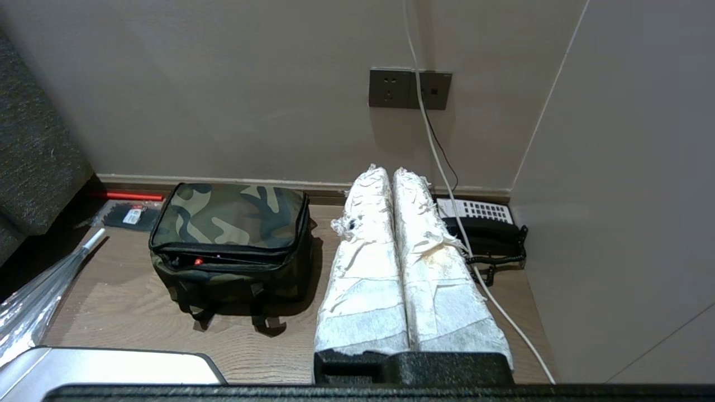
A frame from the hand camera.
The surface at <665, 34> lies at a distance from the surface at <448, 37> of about 35 centimetres.
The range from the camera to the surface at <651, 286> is 49 centimetres.
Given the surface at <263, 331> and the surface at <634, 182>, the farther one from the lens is the surface at <263, 331>.
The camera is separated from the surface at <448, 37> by 72 centimetres.
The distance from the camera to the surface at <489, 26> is 70 centimetres.
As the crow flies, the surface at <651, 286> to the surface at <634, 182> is 15 centimetres.
